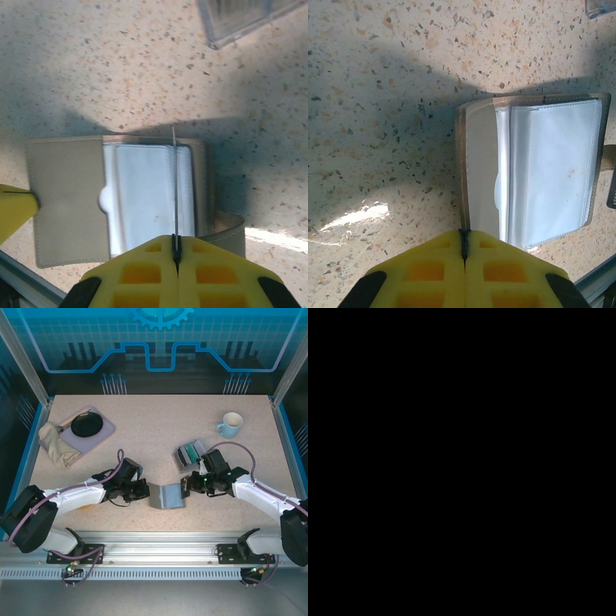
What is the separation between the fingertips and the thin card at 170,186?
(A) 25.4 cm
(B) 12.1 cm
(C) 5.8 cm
(C)
